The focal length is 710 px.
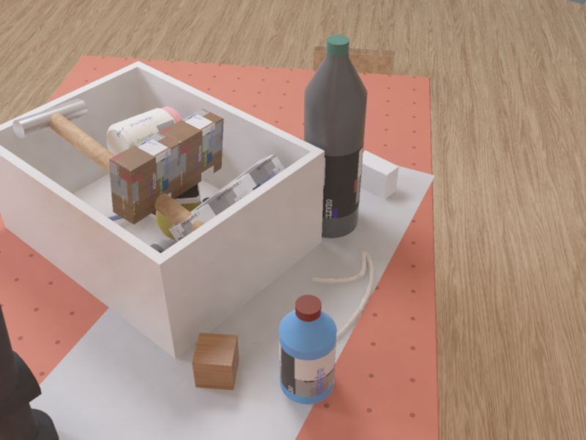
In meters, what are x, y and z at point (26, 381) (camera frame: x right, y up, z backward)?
(-0.276, -0.167, -0.733)

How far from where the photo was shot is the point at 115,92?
3.805ft

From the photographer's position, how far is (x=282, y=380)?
870 millimetres

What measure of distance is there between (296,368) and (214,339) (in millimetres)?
120

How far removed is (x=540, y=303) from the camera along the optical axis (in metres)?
2.08

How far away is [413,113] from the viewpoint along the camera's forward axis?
1.38 m

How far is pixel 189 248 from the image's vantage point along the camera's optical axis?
0.84 metres

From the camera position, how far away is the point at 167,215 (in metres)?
0.93

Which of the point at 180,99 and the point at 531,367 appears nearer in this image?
the point at 180,99

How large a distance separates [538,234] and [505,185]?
267mm

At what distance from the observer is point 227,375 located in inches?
34.15

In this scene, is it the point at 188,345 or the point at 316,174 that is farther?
the point at 316,174

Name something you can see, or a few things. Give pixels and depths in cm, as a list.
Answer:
- block (379, 175): 115.4 cm
- bottle (338, 134): 97.8 cm

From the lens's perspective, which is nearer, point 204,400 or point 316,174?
point 204,400

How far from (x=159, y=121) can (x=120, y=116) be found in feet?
0.46

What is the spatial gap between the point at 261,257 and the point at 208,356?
6.72 inches

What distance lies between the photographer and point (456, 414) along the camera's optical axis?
5.863 ft

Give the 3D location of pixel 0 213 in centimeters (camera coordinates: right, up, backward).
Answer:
(-47.4, 1.1, -115.0)
